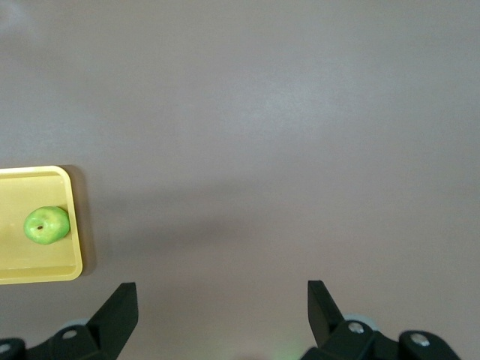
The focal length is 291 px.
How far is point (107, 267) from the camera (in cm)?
68.2
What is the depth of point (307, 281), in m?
0.678
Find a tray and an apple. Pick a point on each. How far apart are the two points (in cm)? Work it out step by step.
Tray: pixel (37, 274), depth ≈ 67.0 cm
Apple: pixel (47, 226), depth ≈ 60.2 cm
Difference across the image ≈ 14.1 cm
Depth difference = 67.0 − 60.2 = 6.8 cm
Straight-line distance = √(difference across the image² + depth difference²) = √(14.1² + 6.8²) = 15.7 cm
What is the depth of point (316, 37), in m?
0.597
